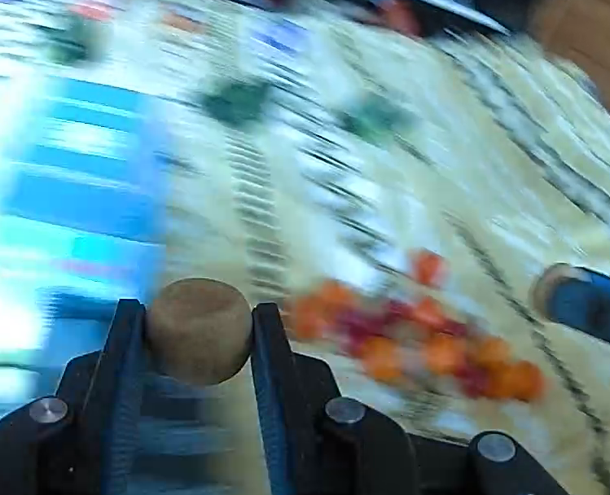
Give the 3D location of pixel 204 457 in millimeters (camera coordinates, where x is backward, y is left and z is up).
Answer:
(-197, 39, -91)

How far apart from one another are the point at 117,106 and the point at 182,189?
191mm

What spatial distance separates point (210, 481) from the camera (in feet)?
0.622

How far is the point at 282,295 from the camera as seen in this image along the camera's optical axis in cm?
45.2

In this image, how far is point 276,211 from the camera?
546mm

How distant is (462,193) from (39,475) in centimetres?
75.1

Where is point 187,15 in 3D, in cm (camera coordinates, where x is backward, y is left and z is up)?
(-88.7, 21.9, 45.6)

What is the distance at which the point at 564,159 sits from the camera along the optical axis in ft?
2.966

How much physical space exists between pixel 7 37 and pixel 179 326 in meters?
0.798

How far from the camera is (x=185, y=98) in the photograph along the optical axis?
0.691 metres

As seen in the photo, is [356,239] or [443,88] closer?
[356,239]

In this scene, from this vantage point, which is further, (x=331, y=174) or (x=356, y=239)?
(x=331, y=174)

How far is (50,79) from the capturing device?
60.1 centimetres

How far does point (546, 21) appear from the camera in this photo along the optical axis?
135.6cm

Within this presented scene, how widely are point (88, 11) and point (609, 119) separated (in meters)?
1.197

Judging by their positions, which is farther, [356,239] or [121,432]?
[356,239]

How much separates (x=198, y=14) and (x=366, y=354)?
780 mm

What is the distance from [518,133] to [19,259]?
99.9 centimetres

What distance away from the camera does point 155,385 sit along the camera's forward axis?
0.215m

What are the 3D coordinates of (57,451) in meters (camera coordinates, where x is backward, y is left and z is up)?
(-0.066, 0.036, -0.033)

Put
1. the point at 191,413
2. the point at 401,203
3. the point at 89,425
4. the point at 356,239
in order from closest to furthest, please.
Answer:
the point at 89,425
the point at 191,413
the point at 356,239
the point at 401,203

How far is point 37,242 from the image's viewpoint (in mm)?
212

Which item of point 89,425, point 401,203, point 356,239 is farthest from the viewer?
point 401,203
